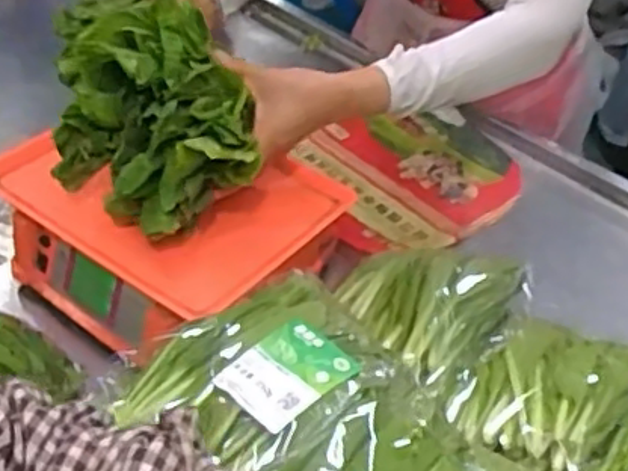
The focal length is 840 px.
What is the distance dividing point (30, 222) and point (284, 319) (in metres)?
0.357

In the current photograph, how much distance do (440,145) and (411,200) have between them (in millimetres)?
133

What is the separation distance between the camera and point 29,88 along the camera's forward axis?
3.821ft

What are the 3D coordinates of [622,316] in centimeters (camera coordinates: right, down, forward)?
(32.6, 8.5, 89.7)

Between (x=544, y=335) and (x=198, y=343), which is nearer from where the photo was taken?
(x=198, y=343)

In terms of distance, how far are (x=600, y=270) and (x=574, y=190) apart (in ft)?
0.485

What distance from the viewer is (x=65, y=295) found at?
836mm

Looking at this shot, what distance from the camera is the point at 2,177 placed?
811 mm

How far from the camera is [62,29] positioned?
1315mm

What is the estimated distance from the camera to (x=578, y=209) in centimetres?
103.1

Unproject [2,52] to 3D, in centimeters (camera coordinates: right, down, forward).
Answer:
(-47.0, -27.7, 127.1)

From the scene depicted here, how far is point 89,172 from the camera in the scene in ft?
2.460

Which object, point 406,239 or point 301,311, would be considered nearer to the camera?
point 301,311

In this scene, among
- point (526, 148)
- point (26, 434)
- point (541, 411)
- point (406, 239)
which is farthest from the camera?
point (526, 148)

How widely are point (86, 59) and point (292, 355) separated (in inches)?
14.74

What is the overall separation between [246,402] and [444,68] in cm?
40.1

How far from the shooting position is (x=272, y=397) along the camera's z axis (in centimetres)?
51.5

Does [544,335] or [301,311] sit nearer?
[301,311]

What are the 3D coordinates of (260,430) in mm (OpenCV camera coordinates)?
(-32, 117, 504)

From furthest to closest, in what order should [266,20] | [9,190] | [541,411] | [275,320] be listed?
[266,20], [9,190], [541,411], [275,320]

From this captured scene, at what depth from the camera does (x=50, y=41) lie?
1.291m

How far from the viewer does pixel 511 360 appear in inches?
29.46

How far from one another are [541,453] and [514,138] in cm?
53.6
